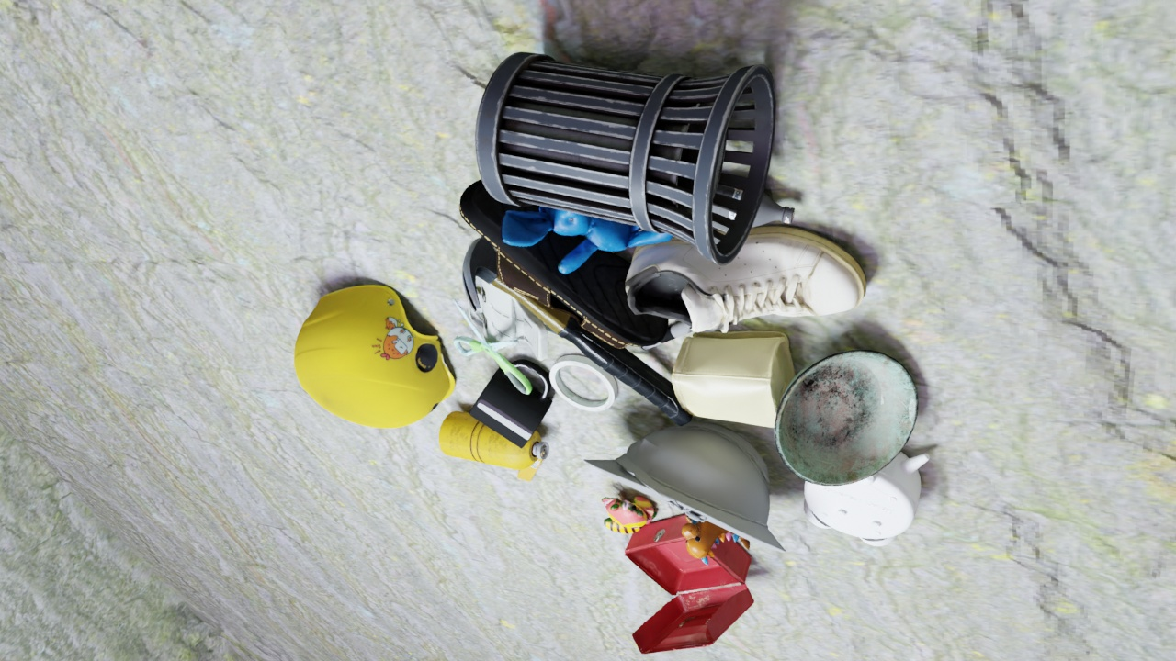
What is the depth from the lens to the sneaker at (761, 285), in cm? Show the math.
Edges: (627, 299), (858, 263)
True size across the view ≈ 23.1 cm
Size in pixels = √((858 - 627)² + (299 - 263)²) = 234 px
Focal length ≈ 840 px
Distance from the camera = focal length × true size / size in pixels = 840 × 23.1 / 234 = 82.9 cm
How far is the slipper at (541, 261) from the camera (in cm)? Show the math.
Edges: (476, 181), (663, 342)
True size across the view ≈ 26.7 cm
Size in pixels = √((663 - 476)² + (342 - 181)²) = 247 px
Distance from the camera = focal length × true size / size in pixels = 840 × 26.7 / 247 = 90.8 cm
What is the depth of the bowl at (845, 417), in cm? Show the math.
Edges: (776, 417), (916, 417)
True size across the view ≈ 14.8 cm
Size in pixels = 916 - 776 = 140 px
Distance from the camera = focal length × true size / size in pixels = 840 × 14.8 / 140 = 88.8 cm
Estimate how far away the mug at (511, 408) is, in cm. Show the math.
Edges: (539, 363), (493, 430)
True size across the view ≈ 11.0 cm
Size in pixels = √((539 - 493)² + (430 - 363)²) = 81 px
Distance from the camera = focal length × true size / size in pixels = 840 × 11.0 / 81 = 114.1 cm
